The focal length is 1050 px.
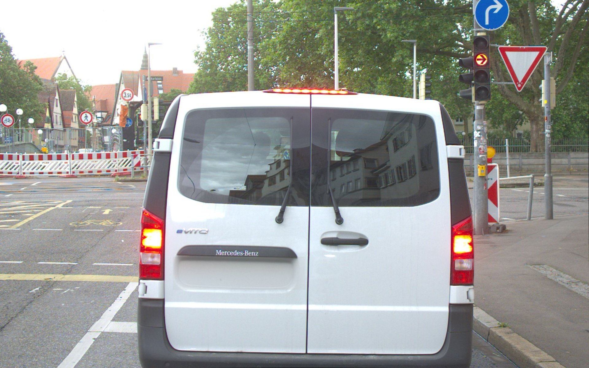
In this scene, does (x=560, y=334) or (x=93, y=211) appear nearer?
(x=560, y=334)

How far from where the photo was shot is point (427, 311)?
5.48 metres

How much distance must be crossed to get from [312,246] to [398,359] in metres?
0.74

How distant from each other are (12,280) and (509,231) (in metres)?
9.26

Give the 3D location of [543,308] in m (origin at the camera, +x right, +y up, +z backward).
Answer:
(2.35, -1.19, -9.85)

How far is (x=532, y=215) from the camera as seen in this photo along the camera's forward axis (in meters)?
23.0

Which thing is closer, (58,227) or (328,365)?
(328,365)

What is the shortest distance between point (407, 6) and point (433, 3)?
152 centimetres

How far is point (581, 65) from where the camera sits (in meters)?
48.8

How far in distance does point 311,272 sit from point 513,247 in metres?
10.9

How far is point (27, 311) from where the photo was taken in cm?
992

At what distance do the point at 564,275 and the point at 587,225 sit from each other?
6.62 meters

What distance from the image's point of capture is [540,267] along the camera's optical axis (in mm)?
13320

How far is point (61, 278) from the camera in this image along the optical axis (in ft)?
39.3

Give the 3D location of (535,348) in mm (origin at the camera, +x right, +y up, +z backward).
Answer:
(1825, -1256, -7903)

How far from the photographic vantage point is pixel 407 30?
41584mm

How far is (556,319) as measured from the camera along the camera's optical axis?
30.5 feet

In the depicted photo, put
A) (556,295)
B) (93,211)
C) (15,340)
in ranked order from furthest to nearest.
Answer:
1. (93,211)
2. (556,295)
3. (15,340)

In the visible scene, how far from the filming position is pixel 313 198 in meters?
5.38

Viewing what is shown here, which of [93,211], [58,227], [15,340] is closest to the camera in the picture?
[15,340]

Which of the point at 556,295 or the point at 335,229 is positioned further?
the point at 556,295

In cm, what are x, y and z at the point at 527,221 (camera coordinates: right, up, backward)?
(473, -82, -2119)

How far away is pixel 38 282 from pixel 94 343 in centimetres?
358
